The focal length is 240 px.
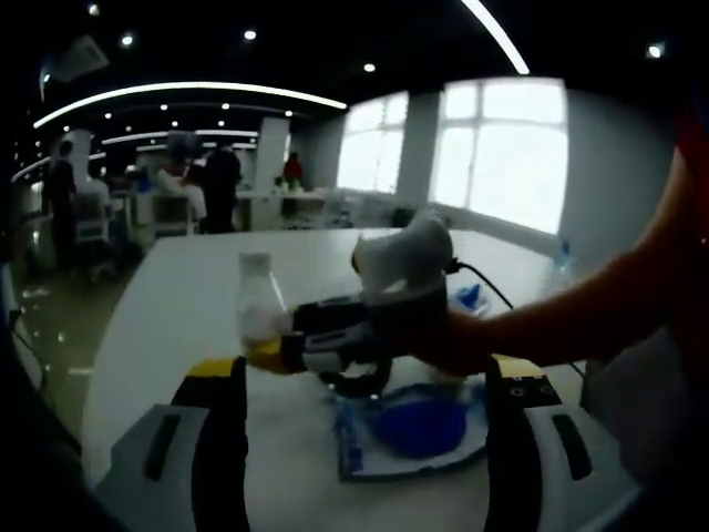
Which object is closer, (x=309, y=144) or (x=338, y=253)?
(x=338, y=253)

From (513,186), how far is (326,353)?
268.4 cm

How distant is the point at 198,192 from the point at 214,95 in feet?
10.995

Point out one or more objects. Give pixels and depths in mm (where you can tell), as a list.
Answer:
- black ring (352,385)
- bottle (257,310): 182 mm
- black cable (485,278)
- clear packet (412,427)

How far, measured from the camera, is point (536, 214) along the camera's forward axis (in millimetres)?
1918

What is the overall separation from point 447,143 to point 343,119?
2689 mm

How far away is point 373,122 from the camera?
371.1 cm

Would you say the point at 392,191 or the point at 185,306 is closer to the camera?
the point at 185,306

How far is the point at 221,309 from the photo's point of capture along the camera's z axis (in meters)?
0.385

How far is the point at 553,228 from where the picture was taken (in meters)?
1.783

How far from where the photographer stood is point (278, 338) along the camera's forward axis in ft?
0.619

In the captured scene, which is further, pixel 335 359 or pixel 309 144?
pixel 309 144

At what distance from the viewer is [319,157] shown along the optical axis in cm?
512.6

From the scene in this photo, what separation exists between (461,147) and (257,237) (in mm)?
2681

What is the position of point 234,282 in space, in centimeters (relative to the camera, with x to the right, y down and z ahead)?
(-30.9, 5.1, 49.9)

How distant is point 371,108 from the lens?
3.704 m

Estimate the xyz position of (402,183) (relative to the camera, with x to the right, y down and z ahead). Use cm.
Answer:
(57.2, -113.8, 331.9)

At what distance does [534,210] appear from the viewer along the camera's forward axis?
193.1 cm
